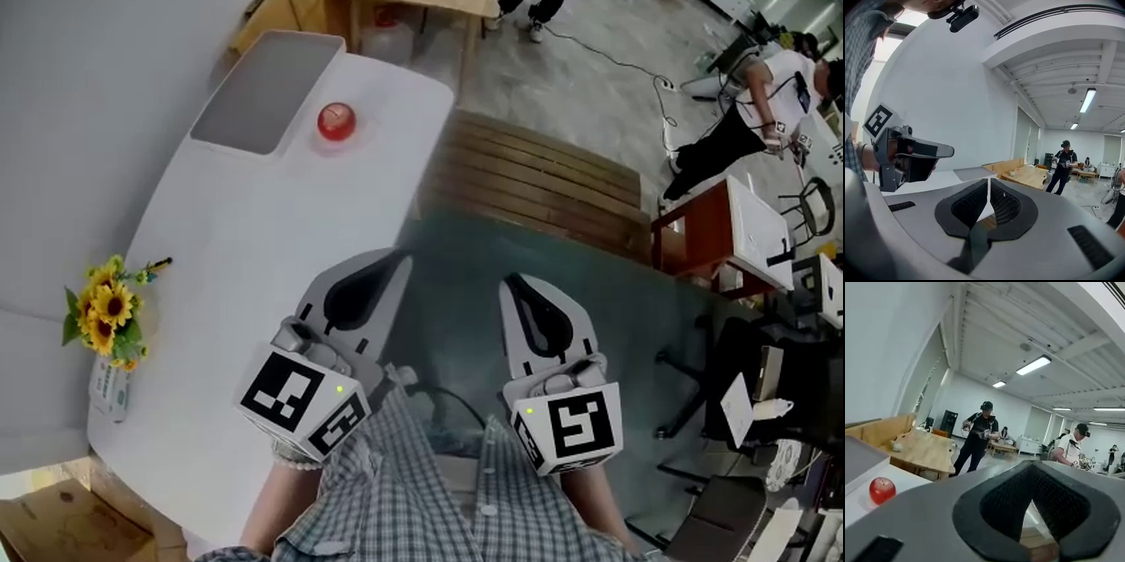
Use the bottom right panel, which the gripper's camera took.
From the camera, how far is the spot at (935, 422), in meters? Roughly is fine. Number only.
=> 5.43
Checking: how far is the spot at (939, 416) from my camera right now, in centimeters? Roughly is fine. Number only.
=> 526
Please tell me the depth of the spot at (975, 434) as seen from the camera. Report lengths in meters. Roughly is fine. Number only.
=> 2.40
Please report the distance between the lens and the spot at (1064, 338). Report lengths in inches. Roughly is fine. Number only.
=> 64
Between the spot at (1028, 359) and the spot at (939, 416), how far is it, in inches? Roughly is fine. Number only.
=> 150
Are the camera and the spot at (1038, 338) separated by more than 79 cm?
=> Yes.
